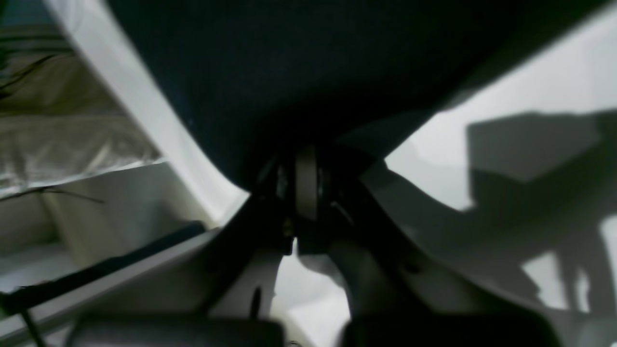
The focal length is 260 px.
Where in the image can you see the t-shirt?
(289, 63)

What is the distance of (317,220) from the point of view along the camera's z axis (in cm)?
9.3
